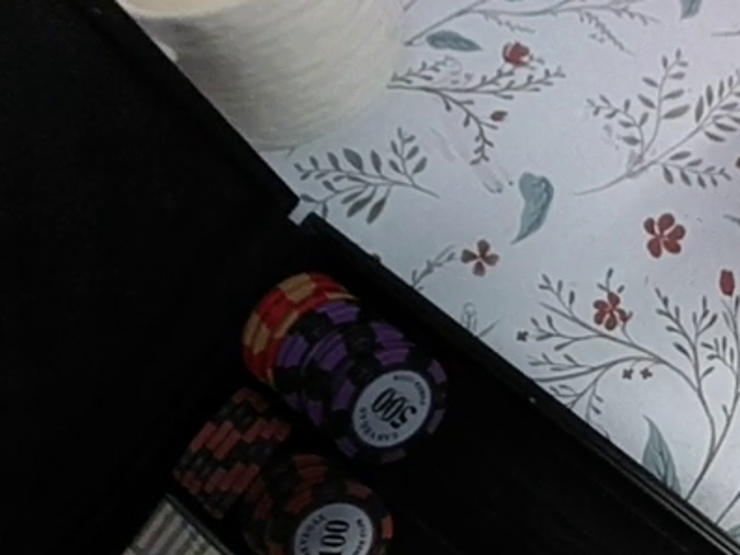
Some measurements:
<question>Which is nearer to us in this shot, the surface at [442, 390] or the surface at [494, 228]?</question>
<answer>Looks like the surface at [442, 390].</answer>
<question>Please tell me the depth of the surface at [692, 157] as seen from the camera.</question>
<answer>I'd say 0.218 m.</answer>
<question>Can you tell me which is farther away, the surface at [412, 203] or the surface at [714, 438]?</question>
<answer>The surface at [412, 203] is the more distant one.</answer>
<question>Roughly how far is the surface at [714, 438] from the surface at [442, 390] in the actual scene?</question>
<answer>Close to 0.098 m.</answer>
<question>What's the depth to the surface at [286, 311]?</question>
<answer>The depth is 0.187 m.</answer>
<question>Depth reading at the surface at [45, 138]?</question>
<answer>It's about 0.148 m away.</answer>
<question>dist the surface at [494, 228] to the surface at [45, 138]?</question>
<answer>They're about 0.151 m apart.</answer>
